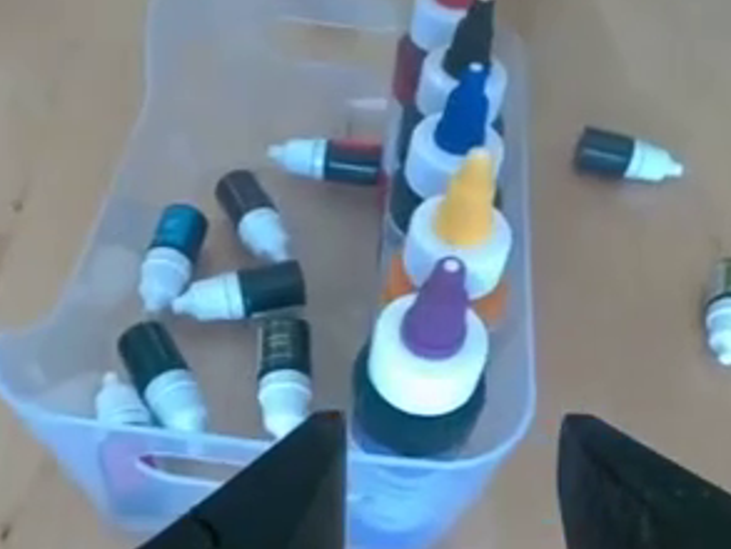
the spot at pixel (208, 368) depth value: 29.7 cm.
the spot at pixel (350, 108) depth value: 40.2 cm.
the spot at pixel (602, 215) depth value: 36.6 cm.
